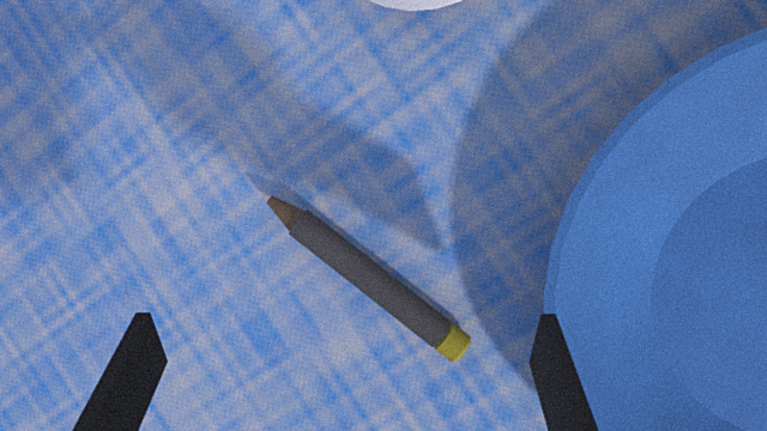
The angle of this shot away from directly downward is 10°.
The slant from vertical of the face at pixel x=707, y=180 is 64°.
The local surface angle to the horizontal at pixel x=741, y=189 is 0°.
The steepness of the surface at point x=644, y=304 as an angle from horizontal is 27°.
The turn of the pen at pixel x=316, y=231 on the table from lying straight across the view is 37°.
